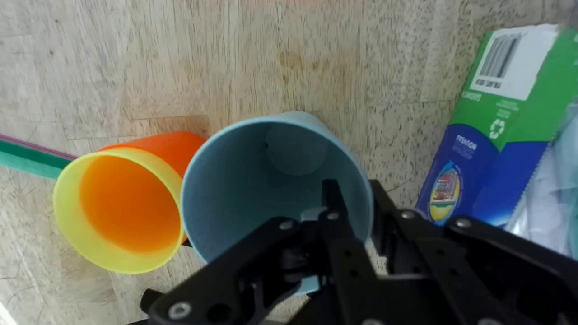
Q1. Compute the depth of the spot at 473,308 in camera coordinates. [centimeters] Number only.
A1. 7.3

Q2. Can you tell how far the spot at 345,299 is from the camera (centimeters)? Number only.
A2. 7.6

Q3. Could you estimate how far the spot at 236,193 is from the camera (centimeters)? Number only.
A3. 20.0

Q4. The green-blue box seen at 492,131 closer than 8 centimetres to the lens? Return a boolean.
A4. false

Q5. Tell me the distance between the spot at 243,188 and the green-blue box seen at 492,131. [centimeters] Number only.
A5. 14.9

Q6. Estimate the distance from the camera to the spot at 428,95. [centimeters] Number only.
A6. 24.4

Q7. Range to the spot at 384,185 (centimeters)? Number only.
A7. 26.4

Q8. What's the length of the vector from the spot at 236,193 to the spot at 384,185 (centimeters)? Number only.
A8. 12.5

